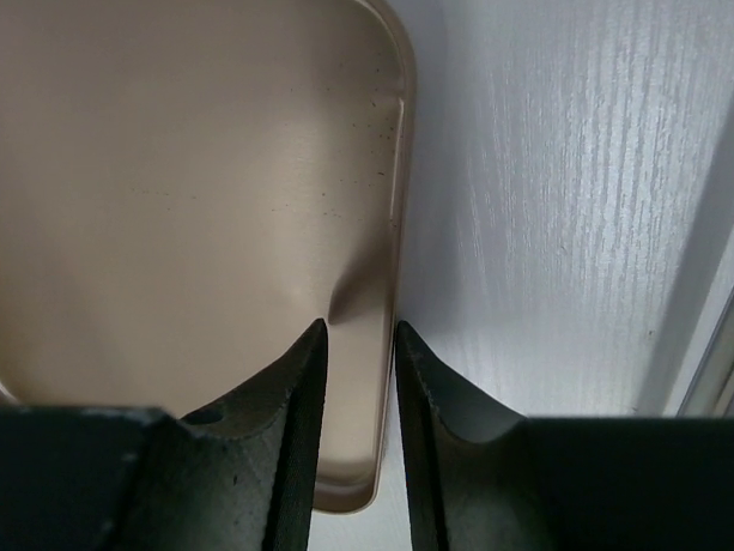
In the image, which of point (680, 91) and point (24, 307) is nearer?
point (680, 91)

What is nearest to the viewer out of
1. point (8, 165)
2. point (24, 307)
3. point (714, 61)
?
point (714, 61)

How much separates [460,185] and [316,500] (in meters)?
0.15

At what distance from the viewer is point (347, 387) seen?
0.17m

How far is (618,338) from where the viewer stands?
13.5 cm

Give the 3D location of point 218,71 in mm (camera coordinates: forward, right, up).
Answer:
(124, -39, 54)

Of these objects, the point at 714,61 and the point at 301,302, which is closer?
the point at 714,61

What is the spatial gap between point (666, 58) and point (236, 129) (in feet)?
0.35

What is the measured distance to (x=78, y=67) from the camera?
13.2 centimetres

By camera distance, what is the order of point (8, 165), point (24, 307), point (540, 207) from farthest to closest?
point (24, 307), point (8, 165), point (540, 207)

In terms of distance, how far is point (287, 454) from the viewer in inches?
2.93

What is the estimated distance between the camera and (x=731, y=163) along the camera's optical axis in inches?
4.20

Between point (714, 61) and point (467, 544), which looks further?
point (714, 61)

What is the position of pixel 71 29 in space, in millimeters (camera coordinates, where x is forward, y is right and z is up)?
(127, -81, 67)

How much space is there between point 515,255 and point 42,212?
0.16 meters

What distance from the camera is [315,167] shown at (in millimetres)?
131

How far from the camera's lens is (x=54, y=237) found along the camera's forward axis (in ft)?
0.55

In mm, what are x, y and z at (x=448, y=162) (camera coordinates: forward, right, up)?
(121, 21, 29)

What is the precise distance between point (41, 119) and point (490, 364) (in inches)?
6.29

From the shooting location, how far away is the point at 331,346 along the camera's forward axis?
162mm

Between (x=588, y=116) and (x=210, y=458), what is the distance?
0.11 meters

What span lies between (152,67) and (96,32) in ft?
0.06

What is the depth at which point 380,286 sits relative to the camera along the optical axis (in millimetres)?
145
